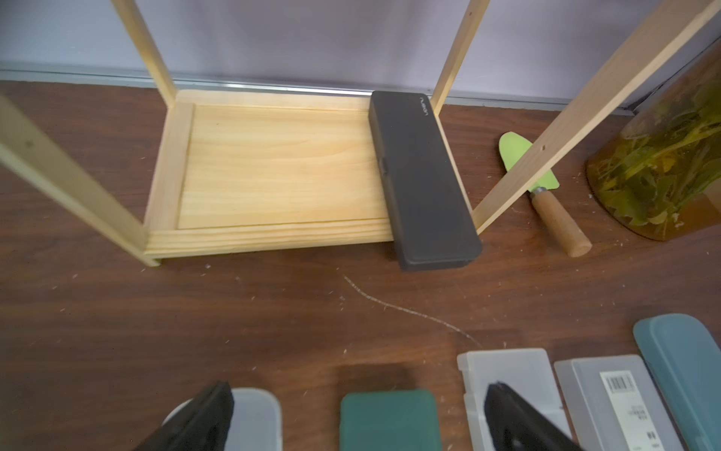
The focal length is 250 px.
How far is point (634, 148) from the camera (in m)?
0.32
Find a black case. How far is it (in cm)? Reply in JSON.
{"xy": [436, 240], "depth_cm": 21.5}
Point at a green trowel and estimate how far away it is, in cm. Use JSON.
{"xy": [514, 144], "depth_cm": 34.5}
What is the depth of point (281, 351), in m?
0.20
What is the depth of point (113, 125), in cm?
26.6
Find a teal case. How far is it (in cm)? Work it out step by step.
Location: (386, 420)
Endpoints: (340, 420), (438, 420)
Apparent span = 438 - 340 = 98 px
Physical span: about 6.9 cm
Distance = focal length * physical span / apparent span = 250 * 6.9 / 98 = 17.6 cm
